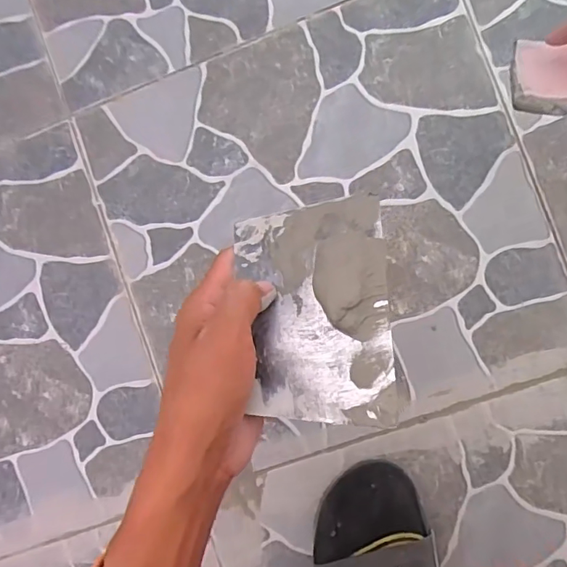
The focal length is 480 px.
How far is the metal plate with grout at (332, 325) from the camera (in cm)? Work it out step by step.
Endpoints: (328, 201), (328, 424)
Physical size ≈ 13.1 cm
Size in the image = 424 - 201 = 223 px
Distance from the camera = focal length · physical size / size in the image = 480 · 13.1 / 223 = 28.2 cm
